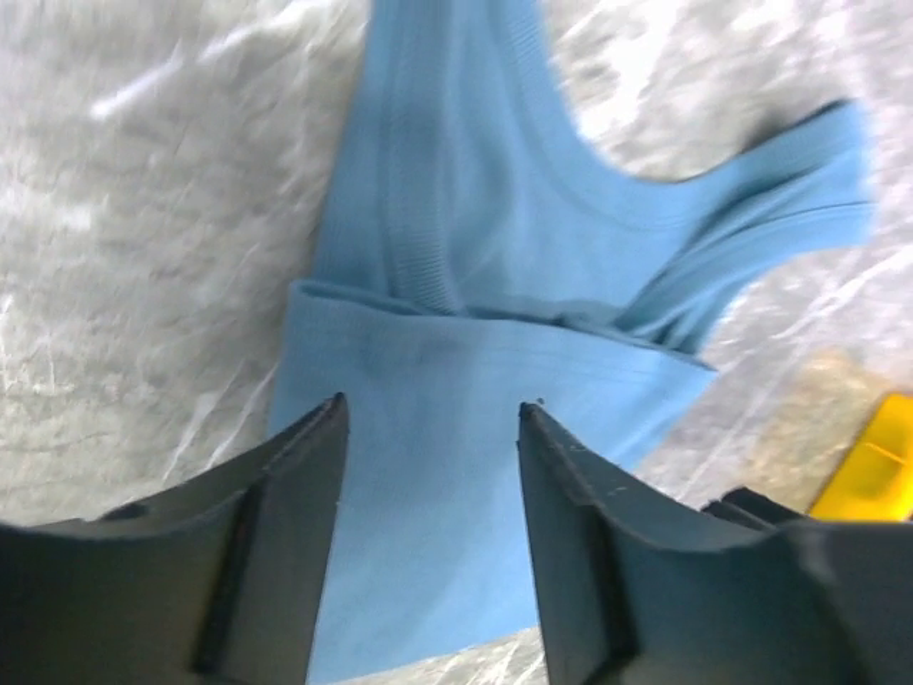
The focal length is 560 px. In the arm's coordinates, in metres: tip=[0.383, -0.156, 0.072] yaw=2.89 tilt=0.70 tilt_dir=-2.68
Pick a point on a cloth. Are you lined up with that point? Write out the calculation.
Cloth: pixel (495, 271)
Spot straight below the gripper: (368, 352)
Error right in the picture ~ 0.058 m
Error up in the picture ~ 0.014 m
Picture right, in the arm's axes = (cos(yaw), sin(yaw)) = (cos(2.89), sin(2.89)) = (-0.969, 0.249)
Picture up, in the arm's axes = (-sin(yaw), cos(yaw)) = (-0.249, -0.969)
Move = error right * picture right + error up * picture up = 0.058 * (-0.969, 0.249) + 0.014 * (-0.249, -0.969) = (-0.060, 0.001) m
Target = tip + move = (0.383, -0.156) + (-0.060, 0.001) = (0.323, -0.155) m
Distance to move = sqrt((-0.060)**2 + 0.001**2) = 0.060 m
Lined up (within 0.02 m)? 0.060 >= 0.02, so no
